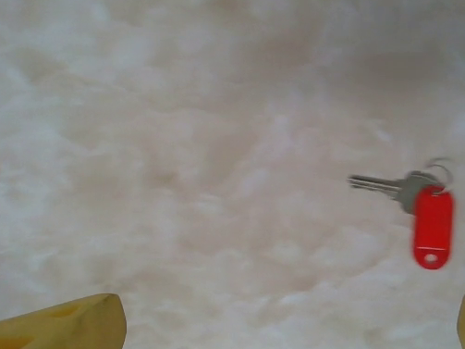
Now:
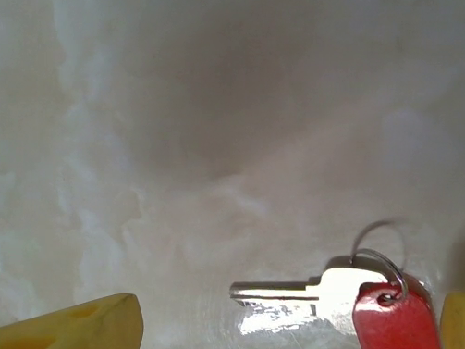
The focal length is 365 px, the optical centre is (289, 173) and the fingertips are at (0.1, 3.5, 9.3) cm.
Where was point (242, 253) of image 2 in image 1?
[367, 158]
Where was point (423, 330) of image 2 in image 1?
[447, 212]
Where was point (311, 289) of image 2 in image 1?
[395, 185]
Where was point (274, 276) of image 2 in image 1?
[378, 175]
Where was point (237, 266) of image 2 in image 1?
[361, 164]
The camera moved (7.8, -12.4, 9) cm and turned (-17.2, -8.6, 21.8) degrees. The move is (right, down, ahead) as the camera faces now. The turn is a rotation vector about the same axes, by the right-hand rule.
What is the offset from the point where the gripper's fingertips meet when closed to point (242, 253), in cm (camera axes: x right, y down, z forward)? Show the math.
Match in image 1: (367, 158)
Lens distortion: small
Without the rotation = (367, 158) rotated by (17.2, 8.6, -21.8) degrees = (399, -1)
Parallax in y = -1 - 253 = -254 px
Pixels from centre = -1 - 173 = -174 px
Depth = (focal length * move down - pixels from centre * move ahead) / parallax = (365 * (-12.4) - (-174) * 9) / (-254) = (-4526 - (-1566)) / (-254) = -2960 / (-254) = 11.7 cm
Right of the camera = (x - centre x) * depth / focal length = (242 - 289) * 11.7 / 365 = -1.5 cm
Down from the camera = (y - centre y) * depth / focal length = (253 - 173) * 11.7 / 365 = 2.6 cm
From the fingertips = (right, down, depth) - fingertips = (-1.5, 2.6, 11.7) - (0.1, 3.5, 9.3) = (-1.6, -0.9, 2.4) cm
Between the fingers? no
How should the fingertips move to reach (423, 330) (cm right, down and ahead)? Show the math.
Match in image 1: (447, 212)
Lens distortion: small
Without the rotation = (447, 212) rotated by (17.2, 8.6, -21.8) degrees = (506, 21)
Parallax in y = 21 - 330 = -309 px
Pixels from centre = 21 - 173 = -152 px
Depth = (focal length * move down - pixels from centre * move ahead) / parallax = (365 * (-12.4) - (-152) * 9) / (-309) = (-4526 - (-1368)) / (-309) = -3158 / (-309) = 10.2 cm
Right of the camera = (x - centre x) * depth / focal length = (423 - 289) * 10.2 / 365 = 3.7 cm
Down from the camera = (y - centre y) * depth / focal length = (330 - 173) * 10.2 / 365 = 4.4 cm
From the fingertips = (right, down, depth) - fingertips = (3.7, 4.4, 10.2) - (0.1, 3.5, 9.3) = (3.6, 0.9, 0.9) cm
Between the fingers? maybe
